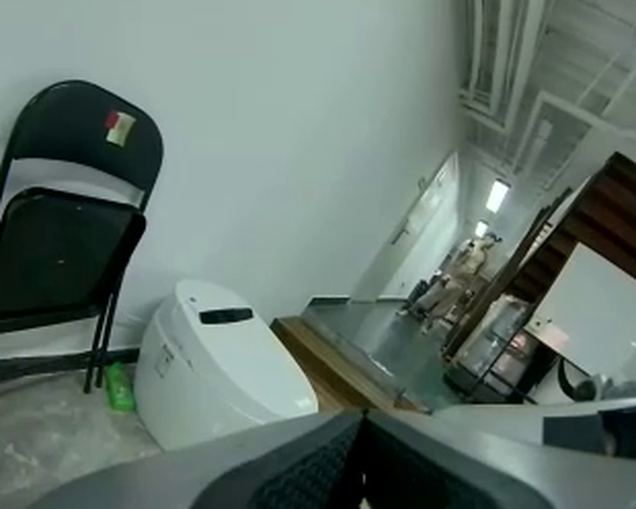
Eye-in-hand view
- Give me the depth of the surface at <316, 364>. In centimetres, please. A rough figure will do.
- 205 centimetres or so.
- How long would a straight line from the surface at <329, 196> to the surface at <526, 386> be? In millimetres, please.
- approx 2664 millimetres
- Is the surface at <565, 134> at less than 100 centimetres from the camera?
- Nope
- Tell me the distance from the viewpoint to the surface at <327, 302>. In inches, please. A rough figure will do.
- 115 inches or so.
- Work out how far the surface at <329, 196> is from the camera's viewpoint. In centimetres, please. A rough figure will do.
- Roughly 187 centimetres.
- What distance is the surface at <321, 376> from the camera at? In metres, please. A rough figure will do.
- 2.01 metres or so.
